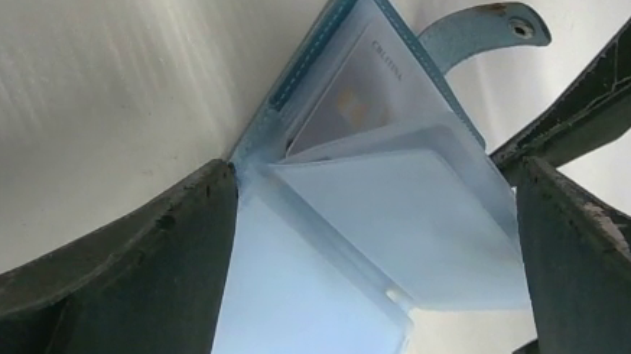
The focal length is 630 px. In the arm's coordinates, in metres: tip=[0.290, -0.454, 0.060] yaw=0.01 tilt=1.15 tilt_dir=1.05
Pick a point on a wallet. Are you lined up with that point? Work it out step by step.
Wallet: at (379, 208)
Spot straight below the gripper: (313, 166)
Gap right in the image: about 0.022 m
Gap up in the image: about -0.013 m
Image right, in the arm's axes = (cos(yaw), sin(yaw)) = (cos(0.01), sin(0.01)) = (1.000, 0.010)
Image up, in the arm's axes = (-sin(yaw), cos(yaw)) = (-0.010, 1.000)
Move = gap right * image right + gap up * image up = 0.022 * (1.000, 0.010) + (-0.013) * (-0.010, 1.000) = (0.022, -0.013) m
New position = tip + move = (0.290, -0.454) + (0.022, -0.013) = (0.312, -0.467) m
Distance to move = sqrt(0.022^2 + (-0.013)^2) = 0.026 m
Lined up (within 0.02 m)? 0.026 >= 0.02, so no
